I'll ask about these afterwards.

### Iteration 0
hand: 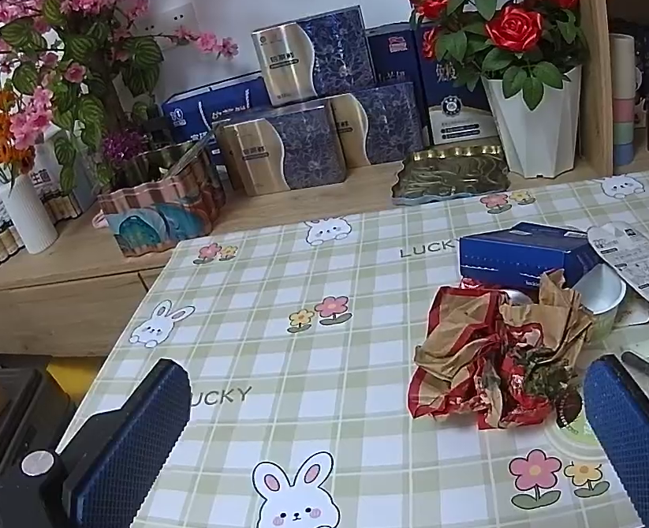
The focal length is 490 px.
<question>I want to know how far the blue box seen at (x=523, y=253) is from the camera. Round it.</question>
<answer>Estimated at 42 cm.</answer>
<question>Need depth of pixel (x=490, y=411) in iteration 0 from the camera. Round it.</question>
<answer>I'd say 34 cm.</answer>
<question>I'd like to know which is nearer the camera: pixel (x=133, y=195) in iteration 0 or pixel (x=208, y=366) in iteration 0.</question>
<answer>Closer: pixel (x=208, y=366) in iteration 0</answer>

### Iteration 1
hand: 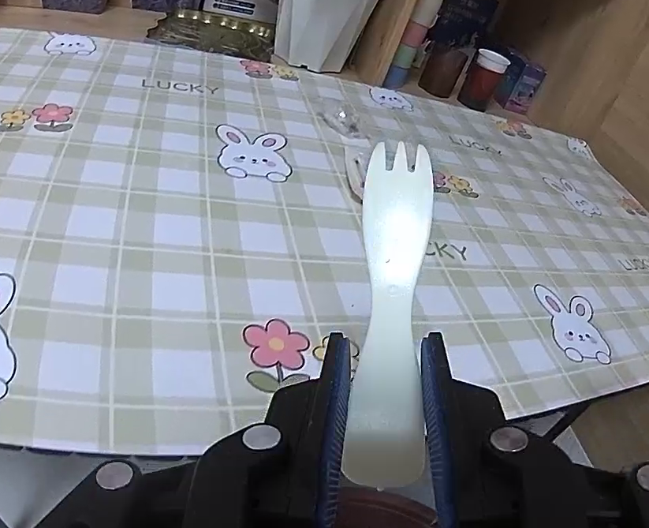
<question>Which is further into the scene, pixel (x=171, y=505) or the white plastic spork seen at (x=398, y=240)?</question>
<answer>Farther: the white plastic spork seen at (x=398, y=240)</answer>
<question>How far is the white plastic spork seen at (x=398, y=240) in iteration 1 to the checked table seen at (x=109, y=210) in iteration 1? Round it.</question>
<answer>roughly 27 cm</answer>
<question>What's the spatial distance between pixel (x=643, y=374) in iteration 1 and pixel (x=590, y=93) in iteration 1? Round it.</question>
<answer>~70 cm</answer>
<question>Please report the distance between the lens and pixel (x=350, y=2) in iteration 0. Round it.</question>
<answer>It's roughly 96 cm from the lens.</answer>
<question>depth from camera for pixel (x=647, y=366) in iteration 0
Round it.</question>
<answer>Pixel (x=647, y=366) in iteration 0 sits about 36 cm away.</answer>
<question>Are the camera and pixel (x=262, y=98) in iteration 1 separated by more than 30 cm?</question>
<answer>yes</answer>
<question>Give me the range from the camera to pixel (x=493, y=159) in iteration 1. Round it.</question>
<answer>Pixel (x=493, y=159) in iteration 1 sits about 65 cm away.</answer>
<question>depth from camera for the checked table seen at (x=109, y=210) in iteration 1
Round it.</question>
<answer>Estimated at 34 cm.</answer>
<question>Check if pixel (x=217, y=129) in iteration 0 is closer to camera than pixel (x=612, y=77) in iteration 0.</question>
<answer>no</answer>
